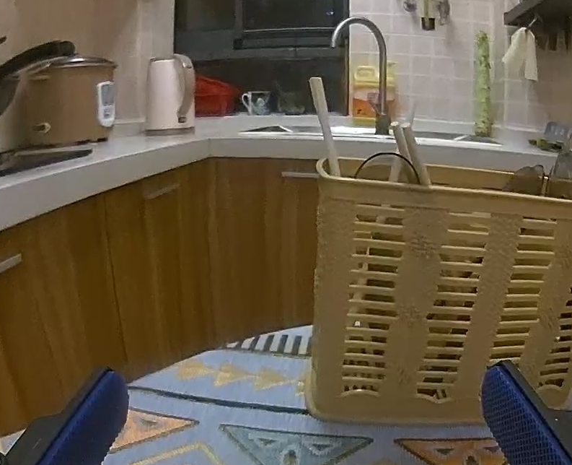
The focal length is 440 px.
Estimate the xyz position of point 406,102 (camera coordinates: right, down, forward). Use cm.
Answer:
(43.1, -47.3, 151.9)

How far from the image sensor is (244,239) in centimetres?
115.9

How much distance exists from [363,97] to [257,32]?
1.663 ft

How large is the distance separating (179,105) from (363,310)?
1.161m

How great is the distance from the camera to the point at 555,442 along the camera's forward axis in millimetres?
67

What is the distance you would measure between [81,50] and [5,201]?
3.671ft

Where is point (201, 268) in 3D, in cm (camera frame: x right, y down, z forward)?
(-22.0, 9.4, 114.3)

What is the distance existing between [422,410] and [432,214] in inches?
4.85

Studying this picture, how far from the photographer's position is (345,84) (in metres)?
1.575

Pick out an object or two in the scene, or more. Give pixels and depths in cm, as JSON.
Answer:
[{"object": "beige slatted utensil basket", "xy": [456, 294], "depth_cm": 22.0}]

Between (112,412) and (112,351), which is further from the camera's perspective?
(112,351)

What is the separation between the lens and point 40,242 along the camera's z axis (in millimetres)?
545

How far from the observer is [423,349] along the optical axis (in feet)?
0.765

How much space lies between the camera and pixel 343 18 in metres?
1.498

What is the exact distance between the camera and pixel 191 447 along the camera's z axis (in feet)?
0.743

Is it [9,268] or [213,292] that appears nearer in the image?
[9,268]

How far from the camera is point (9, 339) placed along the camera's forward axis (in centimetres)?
48.0

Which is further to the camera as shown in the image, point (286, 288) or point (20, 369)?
point (286, 288)
